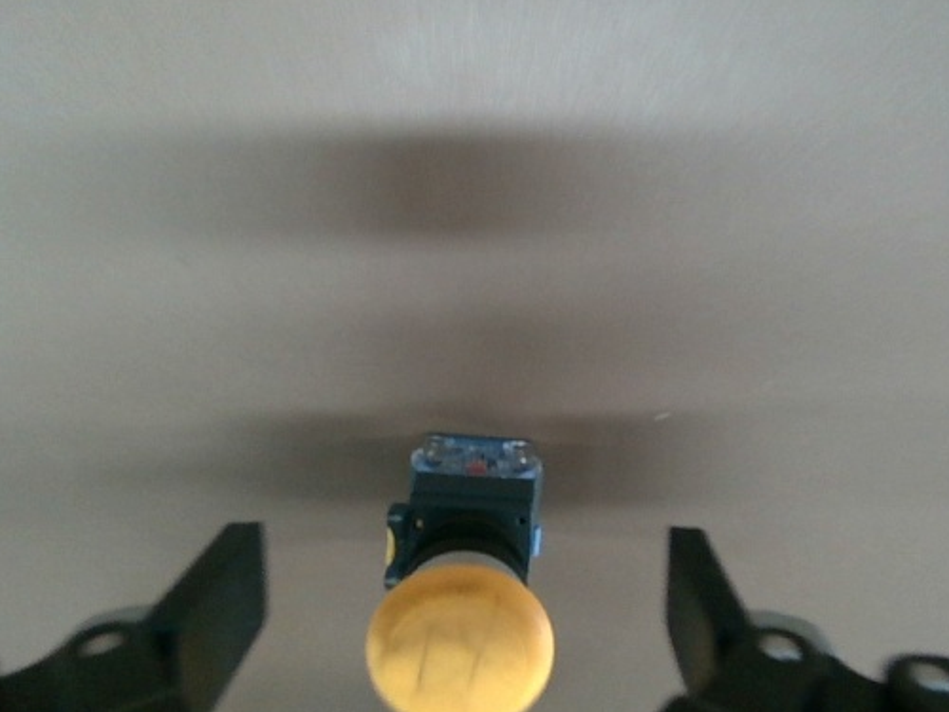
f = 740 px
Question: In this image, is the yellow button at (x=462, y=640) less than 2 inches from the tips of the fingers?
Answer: Yep.

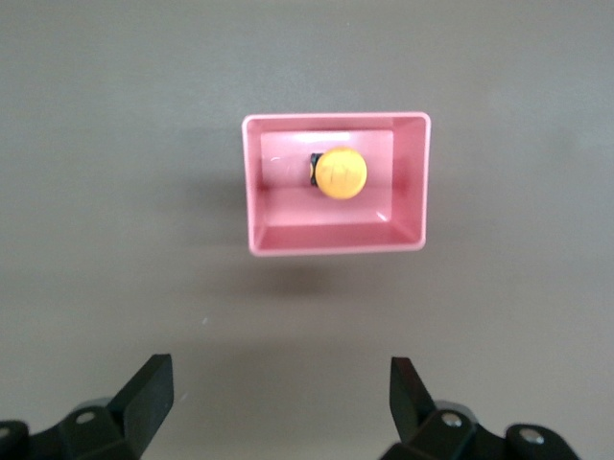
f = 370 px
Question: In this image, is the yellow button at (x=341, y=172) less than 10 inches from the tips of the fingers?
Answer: Yep.

